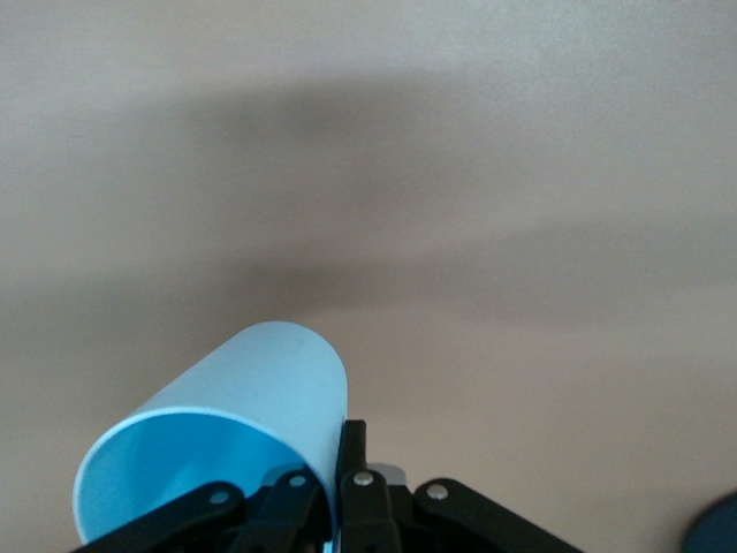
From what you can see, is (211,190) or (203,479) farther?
(211,190)

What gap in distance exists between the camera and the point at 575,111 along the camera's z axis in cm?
24.8

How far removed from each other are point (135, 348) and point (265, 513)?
0.295 m

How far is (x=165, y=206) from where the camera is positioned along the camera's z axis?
11.58 inches

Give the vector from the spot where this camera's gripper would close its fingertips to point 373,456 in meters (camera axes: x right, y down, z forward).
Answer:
(0.013, 0.091, 0.212)

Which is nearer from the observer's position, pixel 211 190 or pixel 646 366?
pixel 211 190

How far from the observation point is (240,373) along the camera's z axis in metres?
0.141

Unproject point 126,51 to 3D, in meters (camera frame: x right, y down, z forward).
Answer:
(-0.141, -0.131, 0.254)

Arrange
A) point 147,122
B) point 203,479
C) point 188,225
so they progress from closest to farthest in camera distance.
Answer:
point 203,479 → point 147,122 → point 188,225

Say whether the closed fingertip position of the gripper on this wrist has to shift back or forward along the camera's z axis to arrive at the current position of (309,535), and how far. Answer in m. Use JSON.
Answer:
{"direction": "back", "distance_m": 0.057}

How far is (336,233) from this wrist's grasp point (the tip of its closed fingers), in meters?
0.156

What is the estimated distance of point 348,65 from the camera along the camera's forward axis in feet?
0.812

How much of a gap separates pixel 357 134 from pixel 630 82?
152 millimetres

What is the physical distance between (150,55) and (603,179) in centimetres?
27.4

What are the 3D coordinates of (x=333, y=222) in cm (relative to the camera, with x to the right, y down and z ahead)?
(-2.5, -3.6, 28.9)

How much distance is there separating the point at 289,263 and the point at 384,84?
129mm

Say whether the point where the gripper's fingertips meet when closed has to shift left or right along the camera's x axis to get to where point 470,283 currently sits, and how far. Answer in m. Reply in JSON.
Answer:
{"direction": "right", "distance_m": 0.077}

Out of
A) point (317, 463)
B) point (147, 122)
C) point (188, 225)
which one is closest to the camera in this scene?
point (317, 463)

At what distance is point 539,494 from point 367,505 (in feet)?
1.109

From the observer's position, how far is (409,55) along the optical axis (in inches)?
9.55

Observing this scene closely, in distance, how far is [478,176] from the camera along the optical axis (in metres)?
0.268

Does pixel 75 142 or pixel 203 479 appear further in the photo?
pixel 75 142

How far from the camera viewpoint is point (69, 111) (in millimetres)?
272

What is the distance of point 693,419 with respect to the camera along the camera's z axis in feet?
1.085

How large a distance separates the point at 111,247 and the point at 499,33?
0.929 feet

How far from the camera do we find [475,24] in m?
0.233

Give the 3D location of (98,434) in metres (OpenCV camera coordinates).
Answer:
(-0.245, 0.141, 0.396)
